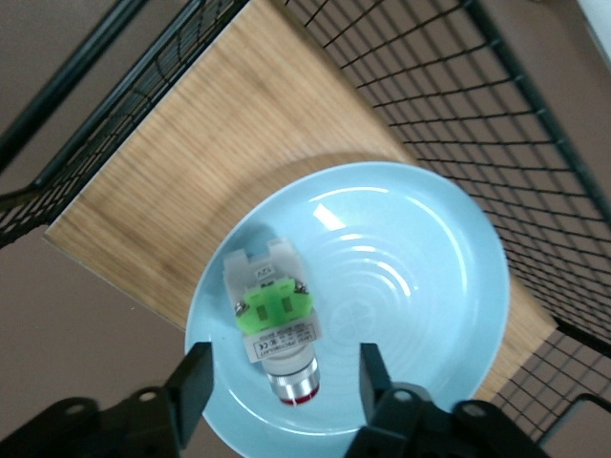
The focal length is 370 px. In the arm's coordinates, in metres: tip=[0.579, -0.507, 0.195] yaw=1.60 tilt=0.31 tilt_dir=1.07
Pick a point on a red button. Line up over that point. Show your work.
Red button: pixel (272, 319)
Going straight down, the gripper lands at: (282, 365)
Offset right in the image ≈ -0.003 m
Offset up in the image ≈ 0.023 m
Image right, in the arm's axes = (cos(yaw), sin(yaw)) = (cos(1.60), sin(1.60)) = (-0.029, 1.000)
Image up, in the arm's axes = (-sin(yaw), cos(yaw)) = (-1.000, -0.029)
Move = offset right × image right + offset up × image up = -0.003 × (-0.029, 1.000) + 0.023 × (-1.000, -0.029) = (-0.023, -0.004) m
Target = tip + move = (0.579, -0.507) + (-0.023, -0.004) = (0.556, -0.511) m
Distance to move = √((-0.023)² + (-0.004)²) = 0.023 m
Lined up to begin with (within 0.02 m)? 0.023 ≥ 0.02, so no
